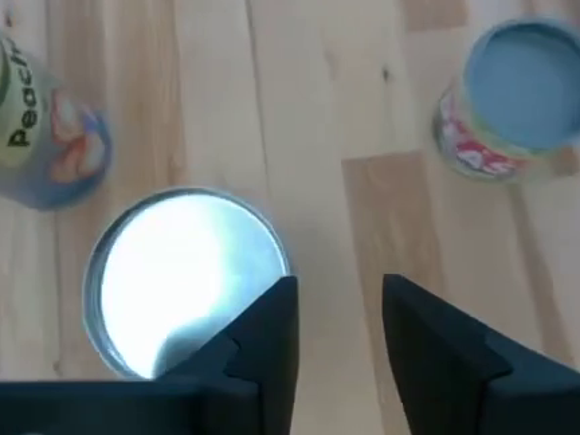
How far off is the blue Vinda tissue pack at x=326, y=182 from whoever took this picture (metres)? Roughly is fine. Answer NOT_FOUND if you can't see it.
NOT_FOUND
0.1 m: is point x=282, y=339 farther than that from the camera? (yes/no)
no
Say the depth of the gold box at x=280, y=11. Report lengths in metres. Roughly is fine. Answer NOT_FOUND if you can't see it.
NOT_FOUND
